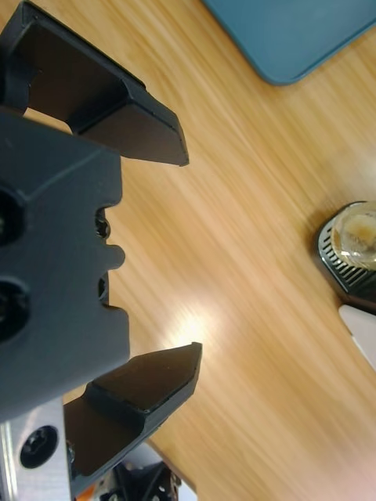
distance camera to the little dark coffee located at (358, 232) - 205 mm.
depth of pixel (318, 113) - 257 mm.
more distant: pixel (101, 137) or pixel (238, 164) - Pixel (238, 164).
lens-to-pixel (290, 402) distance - 281 mm.
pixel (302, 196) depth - 264 mm.
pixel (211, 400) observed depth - 279 mm.
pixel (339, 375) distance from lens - 280 mm.
